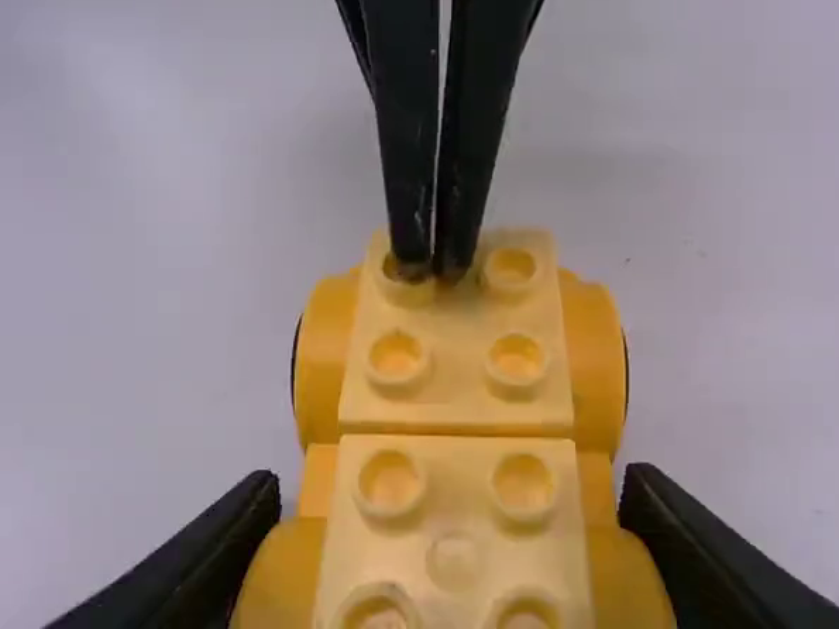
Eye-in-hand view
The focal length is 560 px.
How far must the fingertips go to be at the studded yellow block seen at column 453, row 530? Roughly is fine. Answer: 0.03 m
